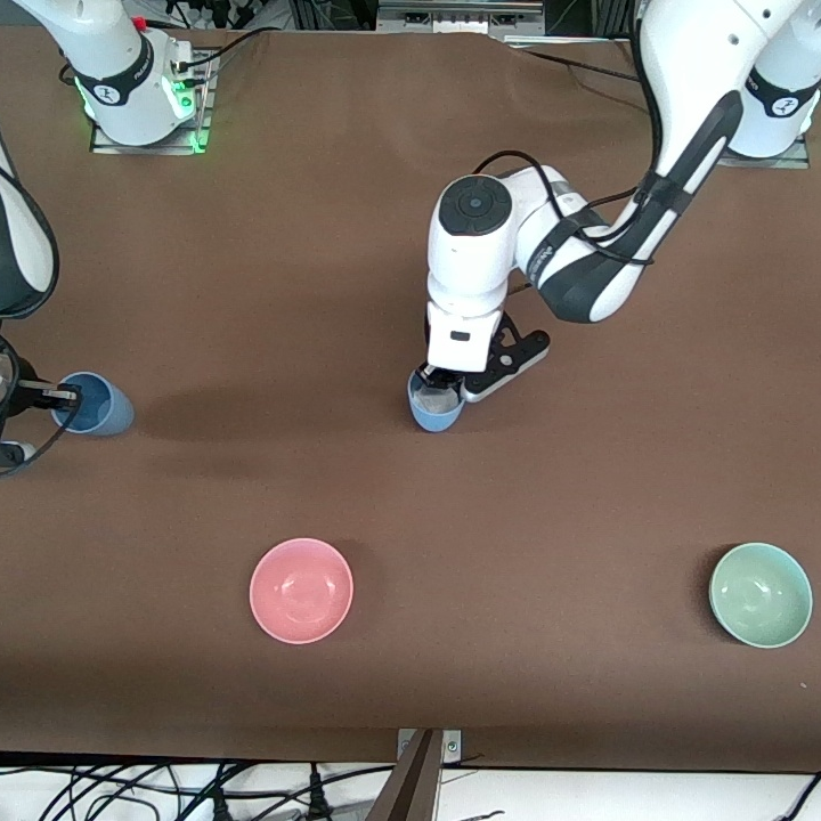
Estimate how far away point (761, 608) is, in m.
1.012
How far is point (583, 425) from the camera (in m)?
1.099
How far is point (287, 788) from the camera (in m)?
0.950
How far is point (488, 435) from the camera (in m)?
1.095
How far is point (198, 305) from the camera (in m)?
1.162
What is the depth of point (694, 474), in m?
1.072
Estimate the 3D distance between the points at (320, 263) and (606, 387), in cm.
48.7
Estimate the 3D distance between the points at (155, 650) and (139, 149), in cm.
81.2
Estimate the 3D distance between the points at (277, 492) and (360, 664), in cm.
26.6
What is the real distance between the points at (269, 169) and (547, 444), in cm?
64.9
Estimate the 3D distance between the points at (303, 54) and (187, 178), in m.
0.313
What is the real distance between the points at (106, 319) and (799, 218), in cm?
111.8
